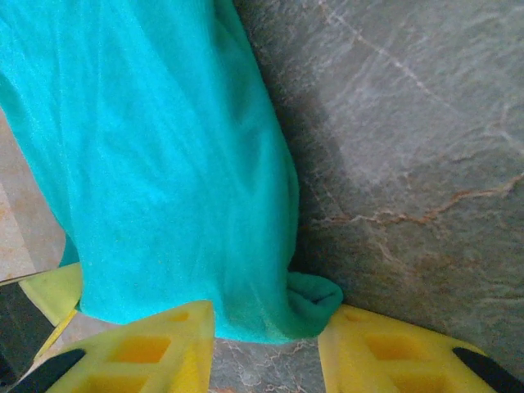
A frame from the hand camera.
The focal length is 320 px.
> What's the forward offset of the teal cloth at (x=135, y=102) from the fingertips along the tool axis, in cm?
roughly 5.5 centimetres
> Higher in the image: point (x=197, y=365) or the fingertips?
the fingertips
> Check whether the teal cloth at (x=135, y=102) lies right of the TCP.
no
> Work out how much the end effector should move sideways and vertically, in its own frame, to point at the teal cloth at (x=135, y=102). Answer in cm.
4.9 centimetres to the left, 5.1 centimetres up
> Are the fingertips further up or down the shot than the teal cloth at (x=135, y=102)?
down
